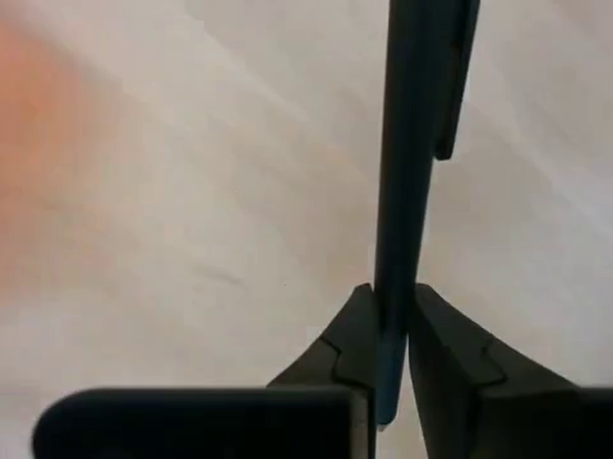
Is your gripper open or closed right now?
Closed around an object.
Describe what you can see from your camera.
A dark pen with a clip is held upright in the frame between the tips of my black gripper fingers. Behind it is a blurry, pale whitish-beige surface, with an out-of-focus orange patch at the upper left.
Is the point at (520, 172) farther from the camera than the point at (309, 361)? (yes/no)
Yes.
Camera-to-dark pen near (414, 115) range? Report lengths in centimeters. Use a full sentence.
From the lens, the dark pen near (414, 115) is about 7.6 cm away.
